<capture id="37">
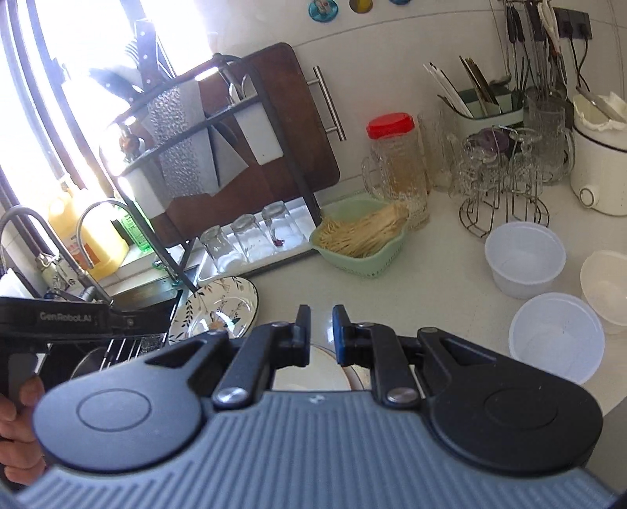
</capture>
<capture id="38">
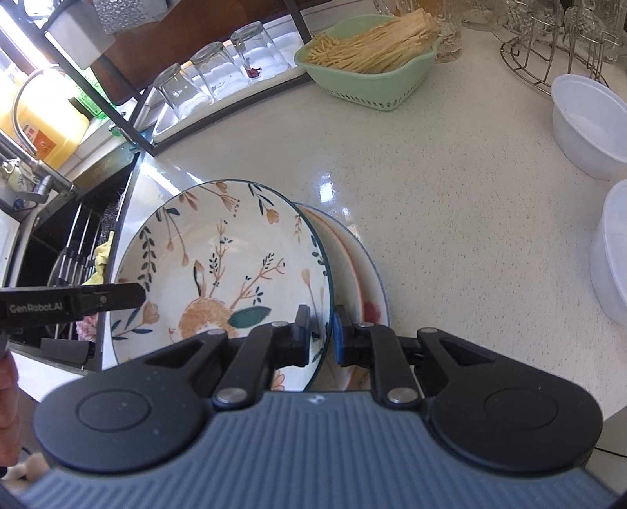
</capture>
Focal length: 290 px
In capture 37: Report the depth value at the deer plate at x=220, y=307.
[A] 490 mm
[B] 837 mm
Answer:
[A]
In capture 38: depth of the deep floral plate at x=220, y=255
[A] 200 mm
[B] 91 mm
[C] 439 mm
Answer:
[A]
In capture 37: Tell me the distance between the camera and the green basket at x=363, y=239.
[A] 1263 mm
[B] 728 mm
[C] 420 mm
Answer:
[C]
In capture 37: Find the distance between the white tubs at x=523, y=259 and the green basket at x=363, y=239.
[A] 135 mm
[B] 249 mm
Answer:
[B]
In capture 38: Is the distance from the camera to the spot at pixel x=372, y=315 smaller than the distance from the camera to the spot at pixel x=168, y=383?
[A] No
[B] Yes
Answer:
[A]
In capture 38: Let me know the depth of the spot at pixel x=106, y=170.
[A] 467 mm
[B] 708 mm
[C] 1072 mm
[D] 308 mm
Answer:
[A]
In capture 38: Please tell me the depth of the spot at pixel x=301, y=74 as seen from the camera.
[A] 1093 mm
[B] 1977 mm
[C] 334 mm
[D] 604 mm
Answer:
[C]
